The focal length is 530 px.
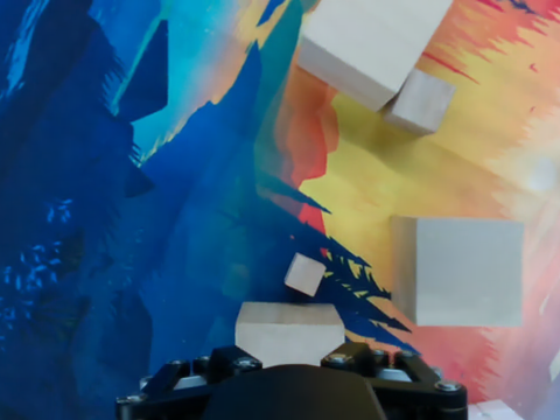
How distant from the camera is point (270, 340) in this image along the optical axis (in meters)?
0.286

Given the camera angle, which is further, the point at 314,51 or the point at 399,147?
the point at 399,147

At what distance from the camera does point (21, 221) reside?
34.3 centimetres

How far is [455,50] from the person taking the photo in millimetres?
344

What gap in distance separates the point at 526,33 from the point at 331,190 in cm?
16.4

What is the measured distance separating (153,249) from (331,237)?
117 millimetres

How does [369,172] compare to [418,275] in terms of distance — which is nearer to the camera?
[418,275]

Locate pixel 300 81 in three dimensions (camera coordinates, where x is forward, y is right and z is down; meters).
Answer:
(0.344, 0.013, -0.084)

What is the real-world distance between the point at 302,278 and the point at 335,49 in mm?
137

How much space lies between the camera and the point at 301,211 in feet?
1.132

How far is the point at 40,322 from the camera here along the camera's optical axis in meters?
0.344

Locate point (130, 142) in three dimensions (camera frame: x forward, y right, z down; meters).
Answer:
(0.343, -0.096, -0.043)

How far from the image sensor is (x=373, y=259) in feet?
1.136

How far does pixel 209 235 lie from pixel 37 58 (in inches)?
6.12

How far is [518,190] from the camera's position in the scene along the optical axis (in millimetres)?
347

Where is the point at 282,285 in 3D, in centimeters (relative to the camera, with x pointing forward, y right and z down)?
(34.6, 0.2, 5.0)

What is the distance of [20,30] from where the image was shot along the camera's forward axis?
34.1 centimetres

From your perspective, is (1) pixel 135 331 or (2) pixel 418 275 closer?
(2) pixel 418 275

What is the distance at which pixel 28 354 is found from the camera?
0.344 meters

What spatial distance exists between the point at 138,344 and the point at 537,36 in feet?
1.082

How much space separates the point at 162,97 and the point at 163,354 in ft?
0.546
